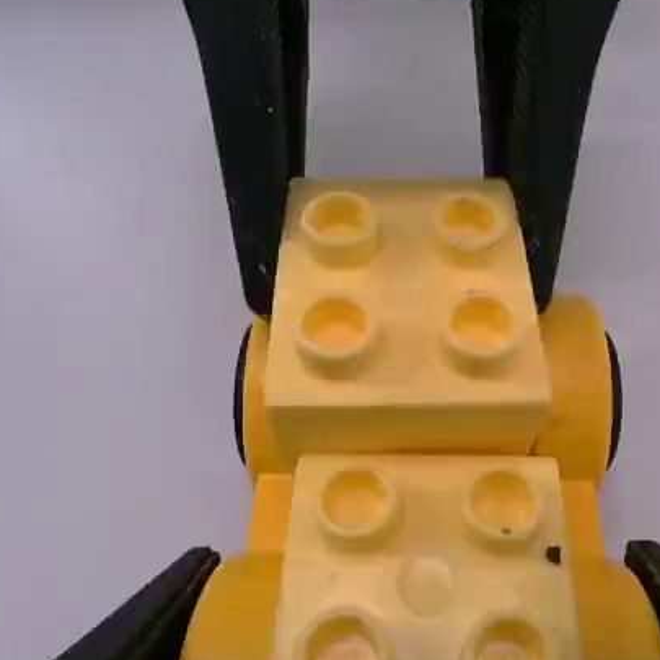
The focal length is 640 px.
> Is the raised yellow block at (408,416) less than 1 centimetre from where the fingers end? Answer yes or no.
No
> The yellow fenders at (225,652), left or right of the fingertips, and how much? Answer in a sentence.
I'd say 2.2 centimetres to the left.
